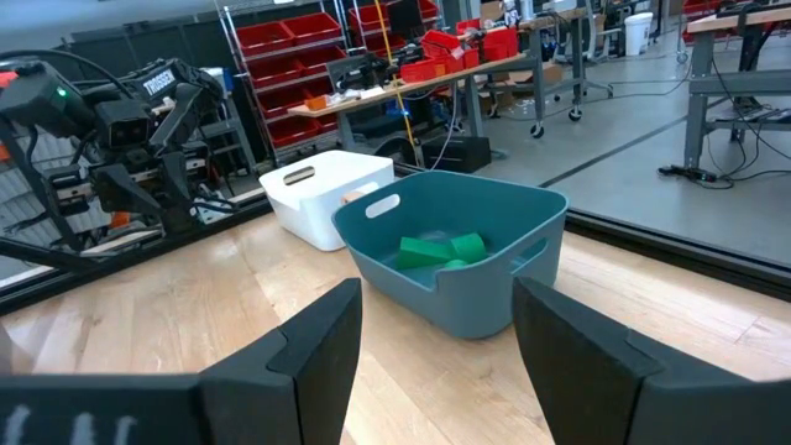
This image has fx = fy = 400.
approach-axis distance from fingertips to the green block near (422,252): 29 cm
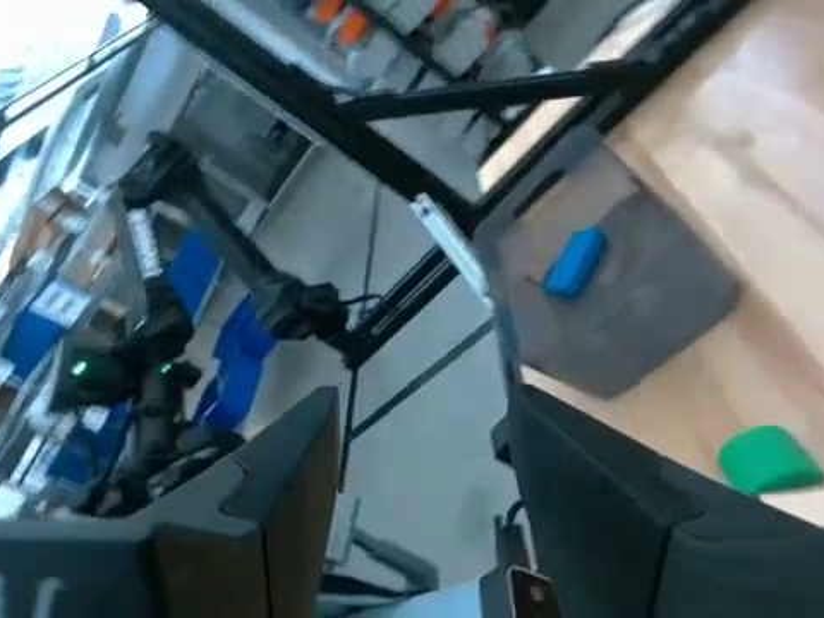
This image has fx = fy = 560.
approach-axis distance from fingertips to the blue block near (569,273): 35 cm
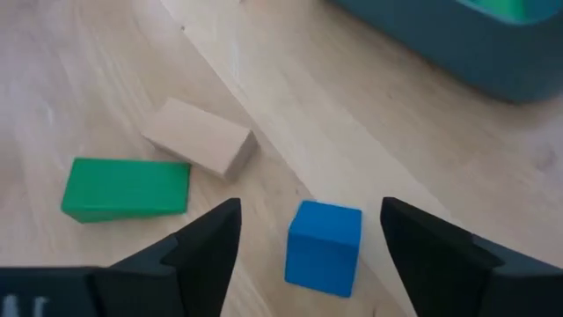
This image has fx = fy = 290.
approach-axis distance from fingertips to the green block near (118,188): 4 cm
